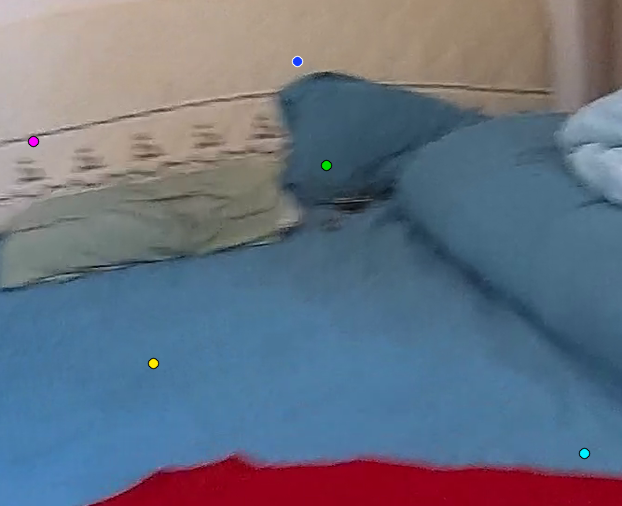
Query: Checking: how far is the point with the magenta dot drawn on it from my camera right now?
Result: About 169 centimetres
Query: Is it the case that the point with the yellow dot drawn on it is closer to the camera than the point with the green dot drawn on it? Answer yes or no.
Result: Yes
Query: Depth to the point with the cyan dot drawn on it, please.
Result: About 63 centimetres
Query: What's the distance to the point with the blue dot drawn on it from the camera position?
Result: About 175 centimetres
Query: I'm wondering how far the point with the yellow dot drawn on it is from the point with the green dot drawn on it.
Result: About 83 centimetres
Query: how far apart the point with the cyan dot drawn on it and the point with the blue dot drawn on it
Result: About 135 centimetres
